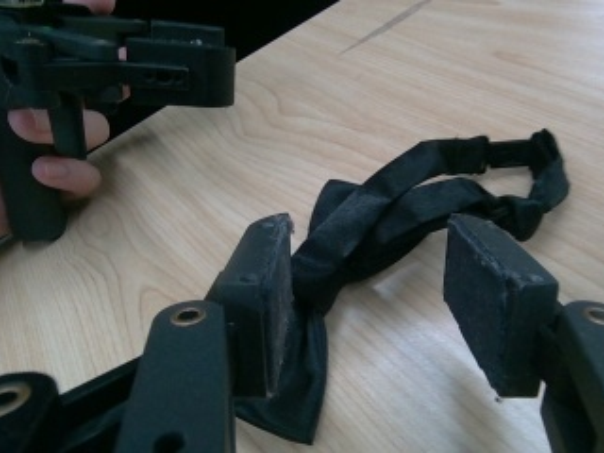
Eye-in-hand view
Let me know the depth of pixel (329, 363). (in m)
0.137 m.
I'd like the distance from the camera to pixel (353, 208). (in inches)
5.1 in.
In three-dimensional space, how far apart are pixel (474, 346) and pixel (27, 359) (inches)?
7.2 in.
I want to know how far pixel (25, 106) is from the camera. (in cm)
15.5 cm.
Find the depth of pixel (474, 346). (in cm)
8.5 cm.
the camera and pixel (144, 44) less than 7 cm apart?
No.
